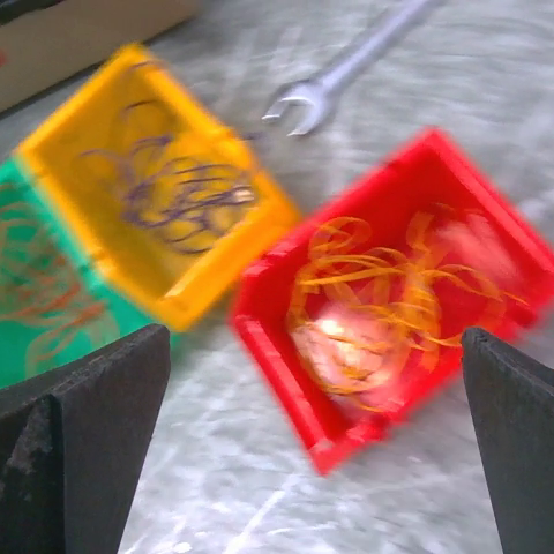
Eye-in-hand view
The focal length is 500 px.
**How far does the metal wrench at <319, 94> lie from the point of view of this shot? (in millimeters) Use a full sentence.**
Looking through the camera, the metal wrench at <319, 94> is about 402 mm away.

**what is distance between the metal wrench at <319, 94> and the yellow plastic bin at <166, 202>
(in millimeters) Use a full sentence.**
A string stretched from the metal wrench at <319, 94> to the yellow plastic bin at <166, 202> would measure 153 mm.

